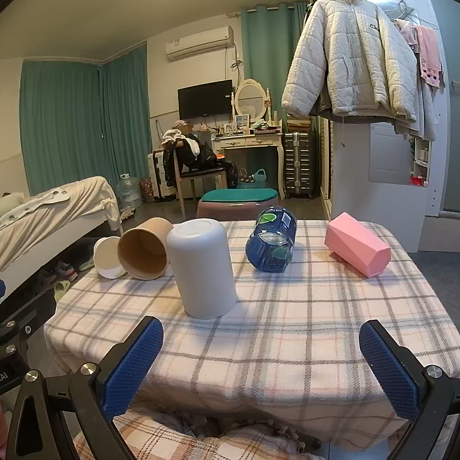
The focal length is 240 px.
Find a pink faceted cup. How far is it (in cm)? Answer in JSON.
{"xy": [358, 245], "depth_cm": 30.8}
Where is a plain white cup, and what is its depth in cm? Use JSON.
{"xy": [203, 268], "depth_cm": 23.9}
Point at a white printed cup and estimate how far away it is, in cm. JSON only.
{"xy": [107, 257], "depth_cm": 33.3}
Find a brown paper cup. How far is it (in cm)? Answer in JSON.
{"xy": [146, 248], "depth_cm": 39.6}
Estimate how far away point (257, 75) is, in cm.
221.3
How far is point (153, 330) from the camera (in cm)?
9.5
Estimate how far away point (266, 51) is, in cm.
204.2
